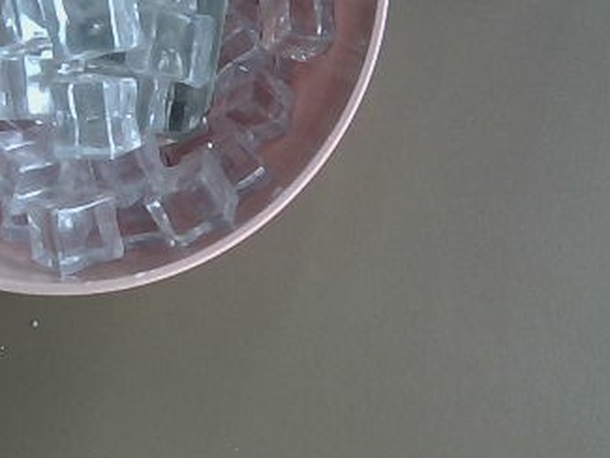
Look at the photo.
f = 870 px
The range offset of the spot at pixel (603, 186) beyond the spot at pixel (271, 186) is 8 centimetres.
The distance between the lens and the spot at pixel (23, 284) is 25 centimetres.
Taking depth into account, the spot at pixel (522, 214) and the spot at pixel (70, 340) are 19 centimetres apart.
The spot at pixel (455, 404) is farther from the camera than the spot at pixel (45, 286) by 10 centimetres.
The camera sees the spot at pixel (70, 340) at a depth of 34 centimetres.
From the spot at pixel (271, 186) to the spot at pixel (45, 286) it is 7 centimetres.
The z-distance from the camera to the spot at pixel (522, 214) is 35 centimetres.
